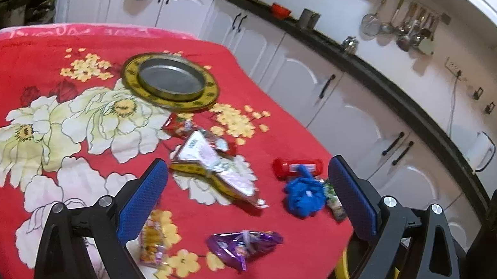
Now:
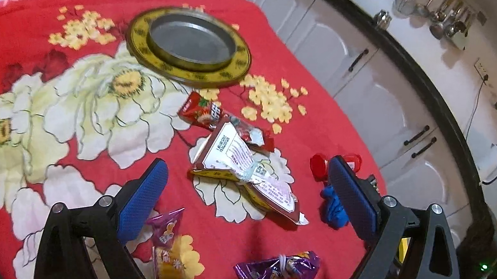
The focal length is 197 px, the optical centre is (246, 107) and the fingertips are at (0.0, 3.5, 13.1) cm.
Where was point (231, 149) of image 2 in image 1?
[199, 147]
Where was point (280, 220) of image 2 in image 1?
[245, 207]
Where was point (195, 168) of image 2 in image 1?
[172, 161]
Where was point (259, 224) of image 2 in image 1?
[226, 208]
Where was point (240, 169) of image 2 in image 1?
[206, 162]
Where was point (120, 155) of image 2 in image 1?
[119, 153]
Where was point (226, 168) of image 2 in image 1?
[195, 160]
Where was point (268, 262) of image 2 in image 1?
[234, 235]
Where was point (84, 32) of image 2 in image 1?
[88, 70]
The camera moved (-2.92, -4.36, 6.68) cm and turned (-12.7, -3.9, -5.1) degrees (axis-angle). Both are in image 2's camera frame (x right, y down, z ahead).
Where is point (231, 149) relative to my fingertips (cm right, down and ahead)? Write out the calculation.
Same point in image 1: (199, 147)
Lens distortion: small
Corrected for the turn = (199, 147) rotated by (12.7, 3.9, 5.1) degrees = (212, 99)
Parallax in y = 99 - 149 = -50 px
Pixels from centre = 99 - 107 = -8 px
Depth = (focal length * move down - pixels from centre * move ahead) / parallax = (197 * (-4.36) - (-8) * 6.68) / (-50) = (-858.92 - (-53.44)) / (-50) = -805.48 / (-50) = 16.1 cm
Right of the camera = (x - centre x) * depth / focal length = (231 - 246) * 16.1 / 197 = -1.2 cm
Down from the camera = (y - centre y) * depth / focal length = (149 - 107) * 16.1 / 197 = 3.4 cm
From the fingertips = (right, down, depth) - fingertips = (-1.2, 3.4, 16.1) - (0.0, 3.5, 13.1) = (-1.2, -0.1, 3.0) cm
Is that point where the fingertips would close? no
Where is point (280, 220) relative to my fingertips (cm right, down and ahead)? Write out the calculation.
Same point in image 1: (245, 207)
Lens distortion: too large to triangulate
Depth by eye ~ 17.4 cm
Right of the camera ~ 3.5 cm
Down from the camera ~ 11.5 cm
From the fingertips = (right, down, depth) - fingertips = (3.5, 11.5, 17.4) - (0.0, 3.5, 13.1) = (3.5, 8.0, 4.3) cm
Is that point where the fingertips would close? no
